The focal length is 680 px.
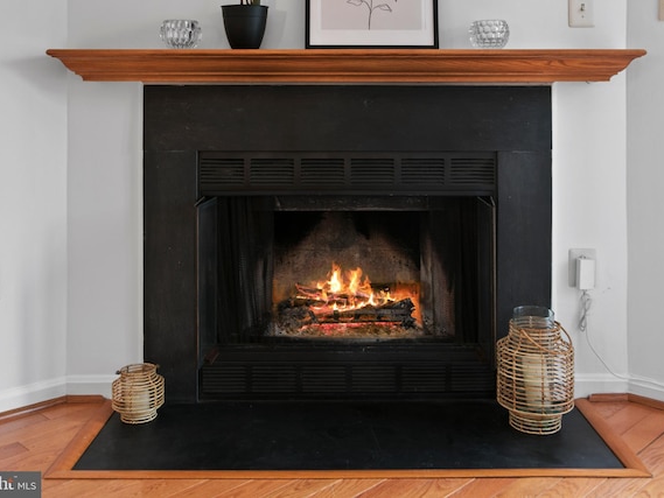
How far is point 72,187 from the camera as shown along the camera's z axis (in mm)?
2358

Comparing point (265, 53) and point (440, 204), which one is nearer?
point (265, 53)

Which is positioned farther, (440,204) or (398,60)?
(440,204)

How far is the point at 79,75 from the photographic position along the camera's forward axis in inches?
88.2

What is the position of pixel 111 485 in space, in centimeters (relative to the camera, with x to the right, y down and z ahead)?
(-57, 62, 177)

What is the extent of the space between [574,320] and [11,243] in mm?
1933

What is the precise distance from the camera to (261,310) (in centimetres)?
259

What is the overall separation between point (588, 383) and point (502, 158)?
86cm

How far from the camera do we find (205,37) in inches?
91.5

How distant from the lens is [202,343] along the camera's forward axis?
240cm

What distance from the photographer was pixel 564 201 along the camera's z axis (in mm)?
2359

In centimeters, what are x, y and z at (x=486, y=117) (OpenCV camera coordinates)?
(52, -45, 230)

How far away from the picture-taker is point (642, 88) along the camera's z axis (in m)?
2.31

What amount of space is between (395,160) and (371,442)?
36.6 inches

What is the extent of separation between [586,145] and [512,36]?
452mm

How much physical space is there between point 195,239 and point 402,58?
0.91 metres

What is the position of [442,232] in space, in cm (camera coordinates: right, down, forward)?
(41, -6, 254)

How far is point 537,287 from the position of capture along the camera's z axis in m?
2.34

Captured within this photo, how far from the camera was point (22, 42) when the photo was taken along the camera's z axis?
223cm

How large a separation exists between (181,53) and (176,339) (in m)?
0.95
